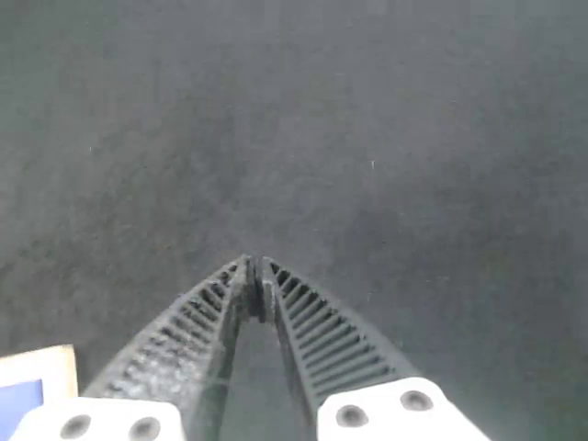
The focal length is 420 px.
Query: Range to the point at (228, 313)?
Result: The depth is 10.6 cm.
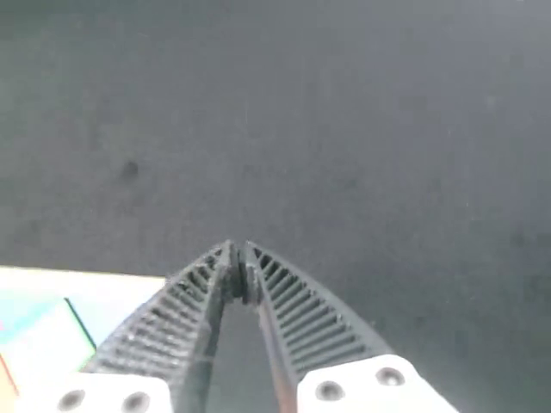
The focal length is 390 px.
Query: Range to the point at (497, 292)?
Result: The depth is 19.7 cm.
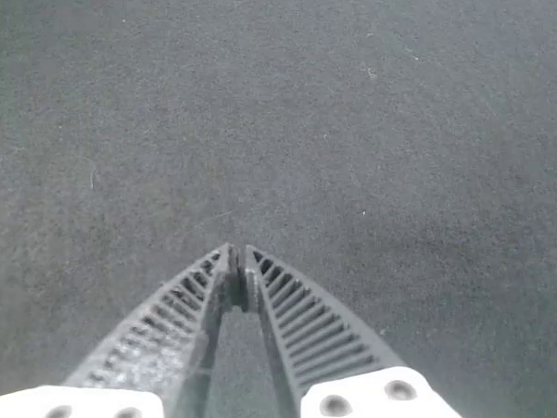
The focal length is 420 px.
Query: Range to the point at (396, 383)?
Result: The depth is 8.2 cm.
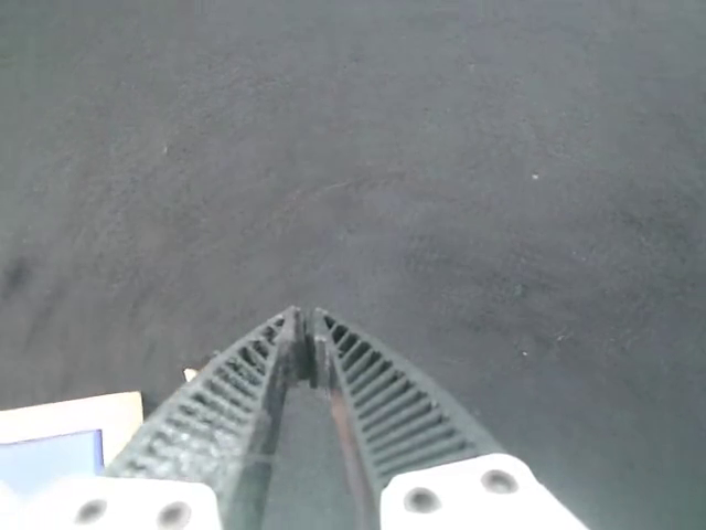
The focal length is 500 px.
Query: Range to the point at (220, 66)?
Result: The depth is 20.1 cm.
